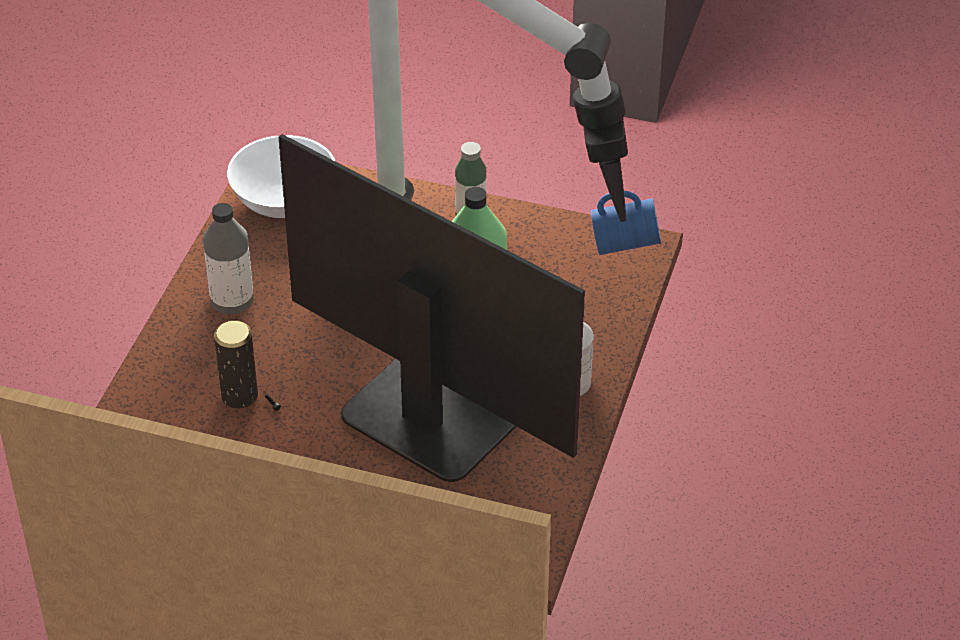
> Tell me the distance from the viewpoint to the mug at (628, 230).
3.17m
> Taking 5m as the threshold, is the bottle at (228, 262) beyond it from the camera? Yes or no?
no
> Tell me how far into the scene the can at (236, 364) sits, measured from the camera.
3.05m
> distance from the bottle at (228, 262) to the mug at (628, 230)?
0.59m
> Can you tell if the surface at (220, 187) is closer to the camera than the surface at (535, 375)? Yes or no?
no
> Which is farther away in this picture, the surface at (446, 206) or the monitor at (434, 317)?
the surface at (446, 206)
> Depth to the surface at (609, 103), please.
3.02m
